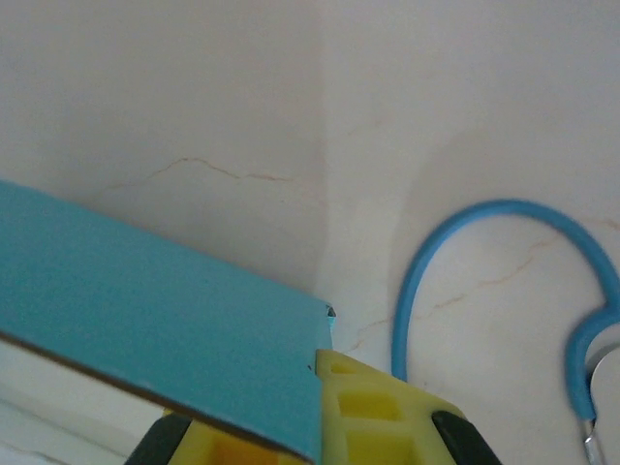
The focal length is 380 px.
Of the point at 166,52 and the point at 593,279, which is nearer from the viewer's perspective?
the point at 593,279

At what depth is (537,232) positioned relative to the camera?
218 millimetres

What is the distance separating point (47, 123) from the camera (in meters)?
0.259

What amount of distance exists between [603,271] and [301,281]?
168 millimetres

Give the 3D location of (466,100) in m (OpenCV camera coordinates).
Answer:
(0.097, -0.081, 0.231)

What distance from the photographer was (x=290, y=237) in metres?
0.233

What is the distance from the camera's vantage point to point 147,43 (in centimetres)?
25.9

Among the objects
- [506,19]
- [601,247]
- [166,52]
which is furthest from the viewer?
[166,52]

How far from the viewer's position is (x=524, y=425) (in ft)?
0.679

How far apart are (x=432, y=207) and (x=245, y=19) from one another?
0.175m

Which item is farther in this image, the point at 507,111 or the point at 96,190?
the point at 96,190

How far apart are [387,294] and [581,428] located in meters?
0.124

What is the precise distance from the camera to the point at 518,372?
21.0 cm

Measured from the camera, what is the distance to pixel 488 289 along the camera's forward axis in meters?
0.217

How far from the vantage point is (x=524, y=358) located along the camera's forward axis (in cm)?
21.1

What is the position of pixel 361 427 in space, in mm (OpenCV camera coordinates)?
(9, 32, 61)
